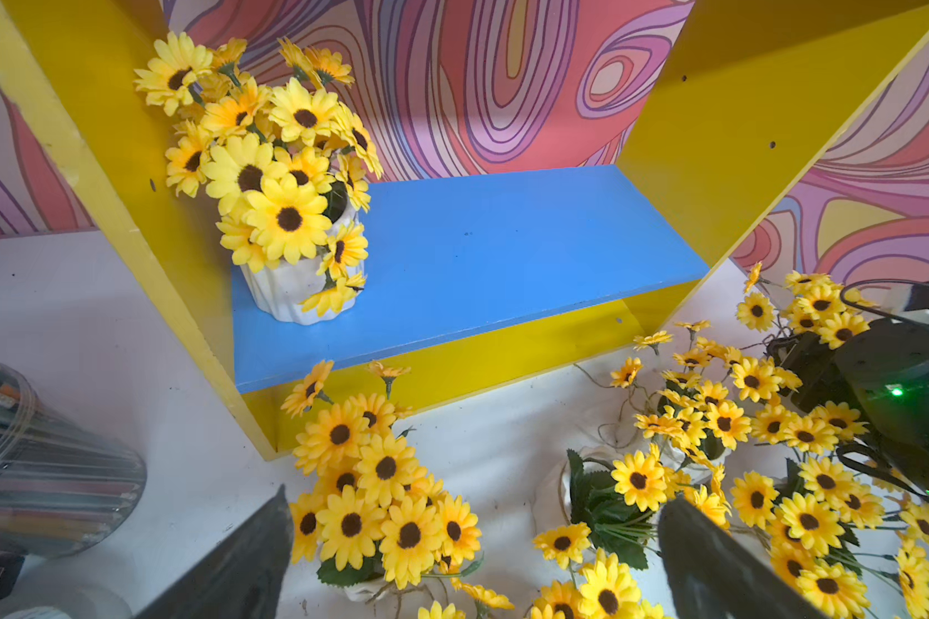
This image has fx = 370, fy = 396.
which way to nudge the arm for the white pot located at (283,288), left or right Left.
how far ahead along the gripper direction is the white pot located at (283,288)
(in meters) 0.18 m.
